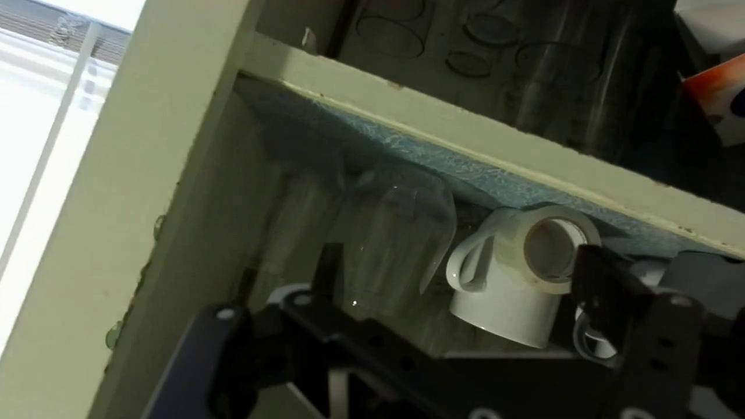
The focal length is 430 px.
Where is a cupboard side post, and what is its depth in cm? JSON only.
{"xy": [169, 162], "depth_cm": 20.1}
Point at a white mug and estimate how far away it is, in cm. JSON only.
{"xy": [506, 314], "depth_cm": 32.0}
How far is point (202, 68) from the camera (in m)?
0.203
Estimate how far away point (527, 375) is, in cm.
9.0
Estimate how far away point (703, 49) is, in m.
0.337
